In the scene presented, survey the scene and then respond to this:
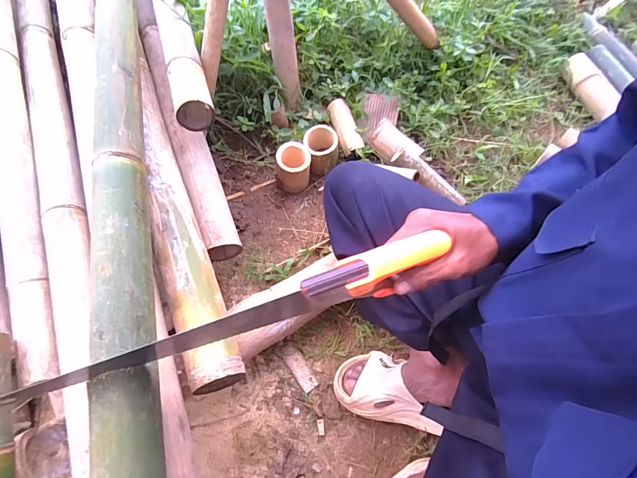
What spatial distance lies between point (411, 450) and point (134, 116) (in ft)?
2.456

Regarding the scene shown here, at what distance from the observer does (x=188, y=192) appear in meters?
0.639

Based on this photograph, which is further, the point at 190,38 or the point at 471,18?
the point at 471,18

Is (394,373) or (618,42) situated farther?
(618,42)

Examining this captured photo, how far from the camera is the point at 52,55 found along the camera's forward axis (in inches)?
31.61

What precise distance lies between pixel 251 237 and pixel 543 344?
0.648 m

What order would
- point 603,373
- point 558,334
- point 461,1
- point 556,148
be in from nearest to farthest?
point 603,373 → point 558,334 → point 556,148 → point 461,1

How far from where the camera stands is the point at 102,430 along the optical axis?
14.04 inches

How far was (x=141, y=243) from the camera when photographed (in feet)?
1.539

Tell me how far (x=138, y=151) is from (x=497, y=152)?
0.795 m

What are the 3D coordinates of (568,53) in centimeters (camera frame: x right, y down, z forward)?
(68.7, -51.0, 96.3)

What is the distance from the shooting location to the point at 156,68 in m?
0.788

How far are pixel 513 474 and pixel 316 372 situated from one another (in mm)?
406

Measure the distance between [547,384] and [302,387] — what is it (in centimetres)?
48.1

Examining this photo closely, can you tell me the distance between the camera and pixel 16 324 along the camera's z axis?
0.535m

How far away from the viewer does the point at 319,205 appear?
852mm

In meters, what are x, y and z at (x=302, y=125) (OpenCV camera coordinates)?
(-0.038, -0.271, 0.836)

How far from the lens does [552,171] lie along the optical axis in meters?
0.365

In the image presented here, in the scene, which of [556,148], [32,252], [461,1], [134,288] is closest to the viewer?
[134,288]

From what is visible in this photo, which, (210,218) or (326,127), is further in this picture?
(326,127)

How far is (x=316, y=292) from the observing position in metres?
0.336

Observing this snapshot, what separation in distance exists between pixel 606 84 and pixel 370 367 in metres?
0.902

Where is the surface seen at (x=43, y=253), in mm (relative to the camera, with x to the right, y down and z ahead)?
(-451, 24, 575)
